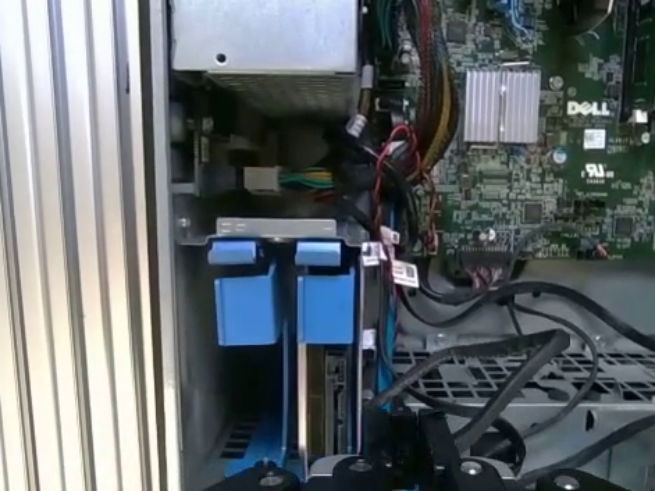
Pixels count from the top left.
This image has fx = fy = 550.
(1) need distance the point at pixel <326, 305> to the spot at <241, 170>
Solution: It's about 68 millimeters.
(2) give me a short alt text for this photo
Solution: a view from above into an open dell computer case, with cables, a circuit board and drive bays visible.
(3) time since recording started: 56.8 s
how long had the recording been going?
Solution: 56.8 seconds
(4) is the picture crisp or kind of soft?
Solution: it's a bit soft and grainy, though the main parts are still easy to make out.
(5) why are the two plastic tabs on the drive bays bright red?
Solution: they aren't red, the plastic tabs on the drive bays are blue.
